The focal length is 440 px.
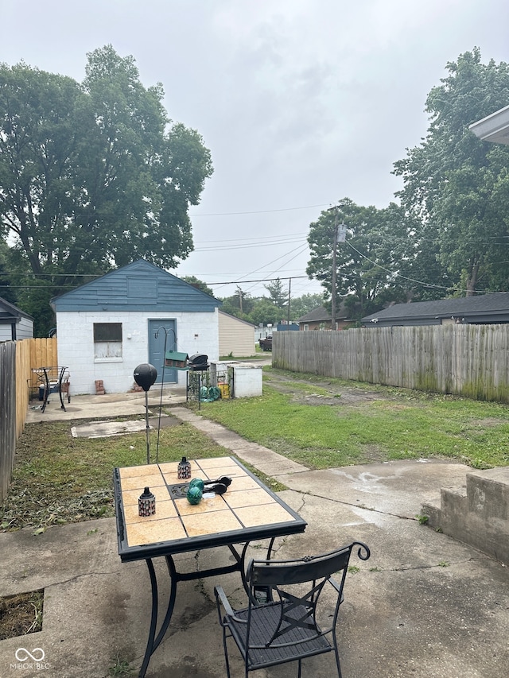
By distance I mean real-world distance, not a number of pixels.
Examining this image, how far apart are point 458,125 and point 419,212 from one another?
827cm

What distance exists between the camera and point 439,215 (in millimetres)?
23344

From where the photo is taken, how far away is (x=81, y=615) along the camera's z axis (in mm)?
2857

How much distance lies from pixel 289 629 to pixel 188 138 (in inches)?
1164

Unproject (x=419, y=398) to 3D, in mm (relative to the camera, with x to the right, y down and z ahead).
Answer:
(4480, 1619, 12047)

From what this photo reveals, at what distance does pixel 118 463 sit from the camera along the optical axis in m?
6.23

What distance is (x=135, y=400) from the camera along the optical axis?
1274 cm

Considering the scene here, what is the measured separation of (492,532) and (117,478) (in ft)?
9.79

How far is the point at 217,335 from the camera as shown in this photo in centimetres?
1608

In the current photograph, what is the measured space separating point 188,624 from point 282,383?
541 inches

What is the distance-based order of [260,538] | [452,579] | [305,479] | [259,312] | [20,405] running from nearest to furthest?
[260,538]
[452,579]
[305,479]
[20,405]
[259,312]

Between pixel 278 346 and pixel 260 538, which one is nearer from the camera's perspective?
pixel 260 538

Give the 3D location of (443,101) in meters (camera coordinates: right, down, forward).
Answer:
(10.08, -12.68, 23.67)

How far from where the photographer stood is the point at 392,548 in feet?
12.1

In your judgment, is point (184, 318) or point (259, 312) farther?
point (259, 312)

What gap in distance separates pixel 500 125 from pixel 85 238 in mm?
24083

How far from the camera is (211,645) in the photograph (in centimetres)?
258

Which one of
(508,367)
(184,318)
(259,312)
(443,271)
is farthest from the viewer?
(259,312)

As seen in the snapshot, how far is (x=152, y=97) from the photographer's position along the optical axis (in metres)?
26.7

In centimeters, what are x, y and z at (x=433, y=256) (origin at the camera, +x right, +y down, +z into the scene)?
(1273, -587, 3150)

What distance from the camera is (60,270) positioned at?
24.4 m

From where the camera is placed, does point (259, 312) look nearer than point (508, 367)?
No

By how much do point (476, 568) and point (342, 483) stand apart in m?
2.05
